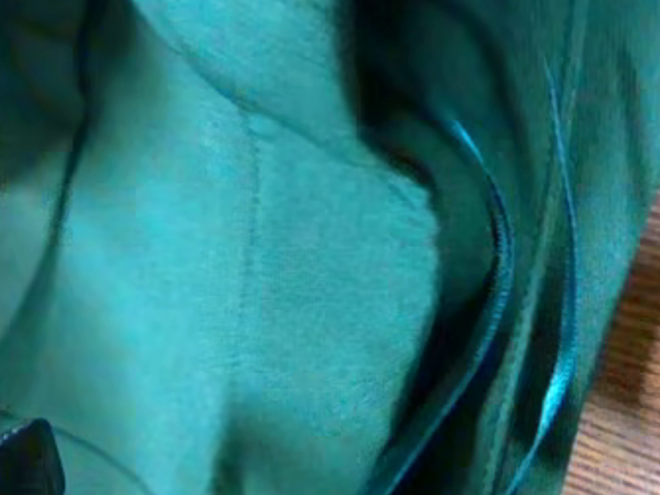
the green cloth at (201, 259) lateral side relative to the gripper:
left
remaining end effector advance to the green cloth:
4.1 centimeters
